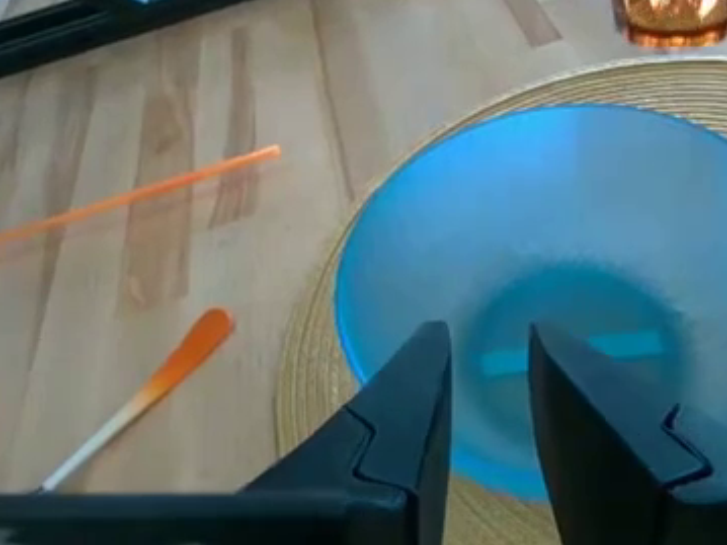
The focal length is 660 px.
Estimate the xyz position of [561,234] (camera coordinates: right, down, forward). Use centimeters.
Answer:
(9.6, -1.8, 30.7)

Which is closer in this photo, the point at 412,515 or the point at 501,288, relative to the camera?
the point at 412,515

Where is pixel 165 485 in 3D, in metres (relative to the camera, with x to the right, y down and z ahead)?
(-0.086, 0.093, 0.304)

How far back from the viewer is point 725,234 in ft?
0.82

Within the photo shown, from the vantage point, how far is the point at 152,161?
468 mm

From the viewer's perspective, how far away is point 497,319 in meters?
0.30

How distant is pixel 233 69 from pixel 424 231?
294 millimetres

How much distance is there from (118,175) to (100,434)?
20.4cm

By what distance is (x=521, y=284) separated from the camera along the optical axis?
0.31 m

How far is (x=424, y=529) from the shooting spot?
7.3 centimetres

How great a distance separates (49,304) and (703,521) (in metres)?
0.41

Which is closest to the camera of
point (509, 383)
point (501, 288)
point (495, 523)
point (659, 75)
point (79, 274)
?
point (495, 523)

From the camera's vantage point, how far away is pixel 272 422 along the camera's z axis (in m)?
0.31

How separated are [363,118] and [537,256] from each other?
175mm

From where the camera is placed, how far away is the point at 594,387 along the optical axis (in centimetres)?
7.8

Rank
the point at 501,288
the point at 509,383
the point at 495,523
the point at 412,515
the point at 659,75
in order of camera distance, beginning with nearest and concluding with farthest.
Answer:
the point at 412,515 < the point at 495,523 < the point at 509,383 < the point at 501,288 < the point at 659,75

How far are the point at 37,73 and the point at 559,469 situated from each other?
634 millimetres

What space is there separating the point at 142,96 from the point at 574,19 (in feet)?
1.09

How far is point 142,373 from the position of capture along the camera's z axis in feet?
1.14

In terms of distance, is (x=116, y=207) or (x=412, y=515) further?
(x=116, y=207)

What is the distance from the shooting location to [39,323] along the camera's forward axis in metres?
0.40

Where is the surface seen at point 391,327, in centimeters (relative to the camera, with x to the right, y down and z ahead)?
(1.2, 2.2, 26.9)
